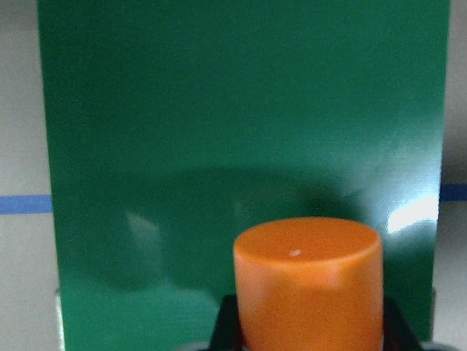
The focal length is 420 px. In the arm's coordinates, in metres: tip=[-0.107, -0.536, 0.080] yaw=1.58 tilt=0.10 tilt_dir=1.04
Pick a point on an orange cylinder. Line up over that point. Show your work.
Orange cylinder: pixel (308, 273)
Spot straight below the gripper: (307, 303)
Offset right in the image ≈ -0.008 m
Offset up in the image ≈ 0.035 m
Image right, in the arm's axes = (cos(yaw), sin(yaw)) = (cos(1.58), sin(1.58)) = (-0.009, 1.000)
Image up, in the arm's axes = (-sin(yaw), cos(yaw)) = (-1.000, -0.009)
Move = offset right × image right + offset up × image up = -0.008 × (-0.009, 1.000) + 0.035 × (-1.000, -0.009) = (-0.035, -0.008) m
Goal = tip + move = (-0.107, -0.536) + (-0.035, -0.008) = (-0.142, -0.544) m
Length of the move = √((-0.035)² + (-0.008)²) = 0.036 m
Lined up before moving (within 0.02 m)? 0.036 ≥ 0.02, so no
